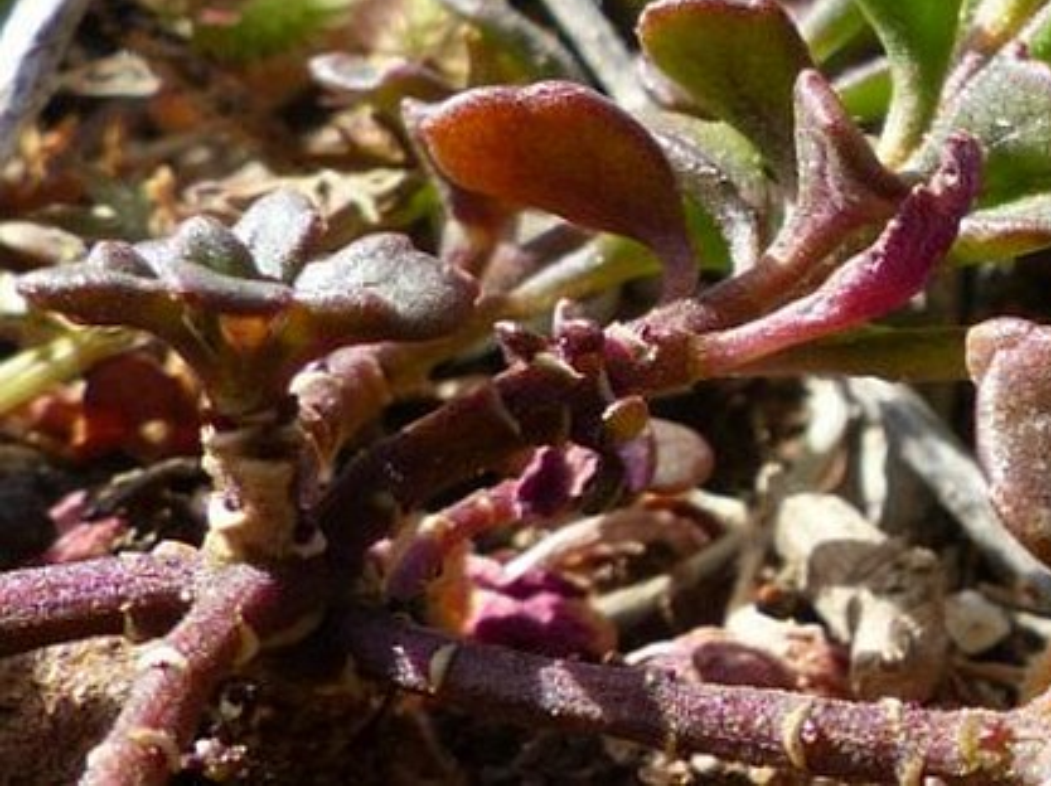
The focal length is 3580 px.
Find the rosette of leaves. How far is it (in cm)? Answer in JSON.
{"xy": [255, 296], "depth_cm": 10.1}
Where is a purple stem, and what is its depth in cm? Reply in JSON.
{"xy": [742, 714], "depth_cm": 10.6}
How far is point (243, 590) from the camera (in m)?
0.107
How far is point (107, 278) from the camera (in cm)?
10.1
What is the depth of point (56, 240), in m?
0.131
